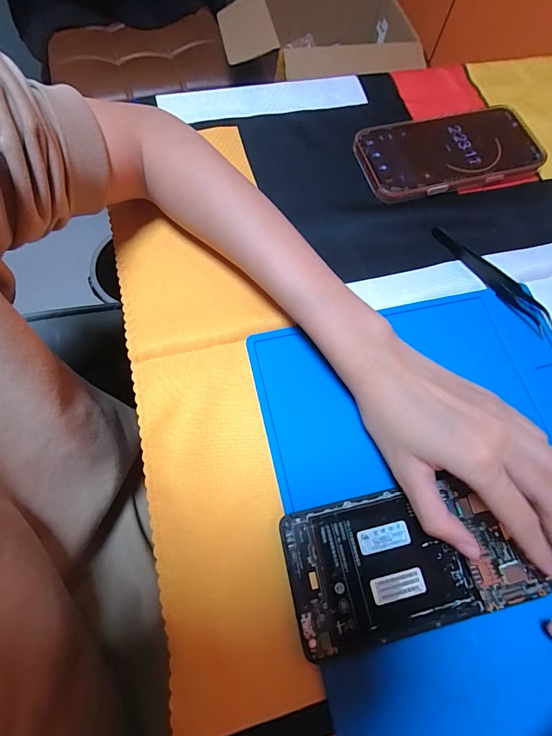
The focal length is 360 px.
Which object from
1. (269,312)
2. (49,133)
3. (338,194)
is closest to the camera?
(49,133)

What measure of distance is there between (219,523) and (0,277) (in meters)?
0.19

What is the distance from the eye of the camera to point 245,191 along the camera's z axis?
247 millimetres

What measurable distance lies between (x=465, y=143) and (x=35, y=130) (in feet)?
1.12

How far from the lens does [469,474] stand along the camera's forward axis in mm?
187

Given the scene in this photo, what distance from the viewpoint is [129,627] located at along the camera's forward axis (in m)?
0.30

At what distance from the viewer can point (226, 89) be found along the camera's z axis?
14.20 inches

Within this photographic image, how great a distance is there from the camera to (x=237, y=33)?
0.81 meters

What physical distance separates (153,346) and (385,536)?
0.639 feet

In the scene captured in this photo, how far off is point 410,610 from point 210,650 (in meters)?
0.11

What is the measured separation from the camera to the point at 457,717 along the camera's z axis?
19.9cm

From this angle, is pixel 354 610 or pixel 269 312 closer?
pixel 354 610

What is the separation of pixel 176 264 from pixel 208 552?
203 millimetres

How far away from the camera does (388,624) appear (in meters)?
0.20

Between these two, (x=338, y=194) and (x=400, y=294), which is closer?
(x=400, y=294)

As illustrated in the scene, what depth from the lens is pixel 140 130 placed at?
0.25m

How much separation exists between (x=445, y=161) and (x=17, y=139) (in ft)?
1.06

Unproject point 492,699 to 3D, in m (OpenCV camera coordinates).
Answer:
(0.116, 0.178, 0.202)

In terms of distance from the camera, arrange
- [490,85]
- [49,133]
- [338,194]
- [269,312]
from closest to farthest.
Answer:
[49,133], [269,312], [338,194], [490,85]

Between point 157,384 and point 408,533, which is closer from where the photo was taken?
point 408,533

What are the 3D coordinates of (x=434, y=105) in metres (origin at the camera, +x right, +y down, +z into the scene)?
(0.163, -0.270, 0.364)

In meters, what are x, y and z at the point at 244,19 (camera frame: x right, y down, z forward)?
(-0.068, -0.770, 0.777)

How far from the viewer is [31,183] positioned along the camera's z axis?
0.20m
